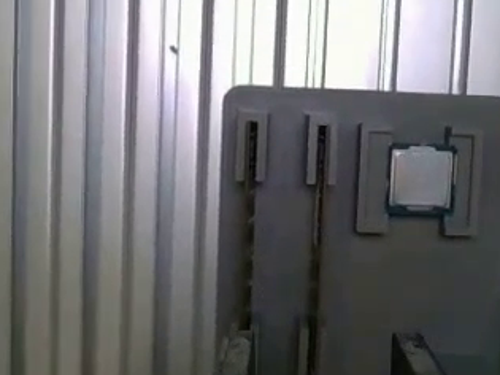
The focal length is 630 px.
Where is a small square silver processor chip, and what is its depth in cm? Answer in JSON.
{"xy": [419, 167], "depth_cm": 32.6}
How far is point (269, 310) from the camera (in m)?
0.341
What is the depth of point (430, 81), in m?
0.341
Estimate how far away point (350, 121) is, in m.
0.332
